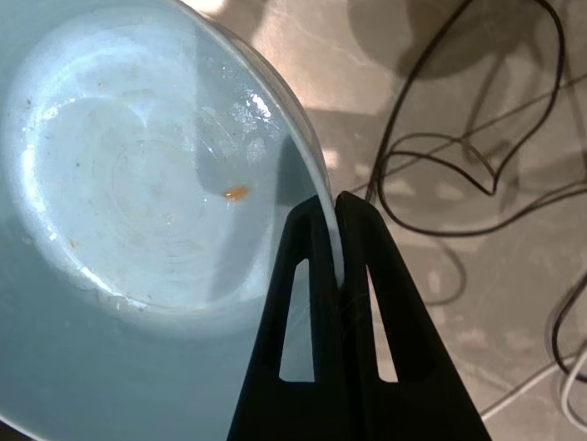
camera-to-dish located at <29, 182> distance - 169 mm
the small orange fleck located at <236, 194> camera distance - 165 mm
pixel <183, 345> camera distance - 185 mm
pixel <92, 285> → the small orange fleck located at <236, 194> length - 65 mm
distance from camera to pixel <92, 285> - 187 mm
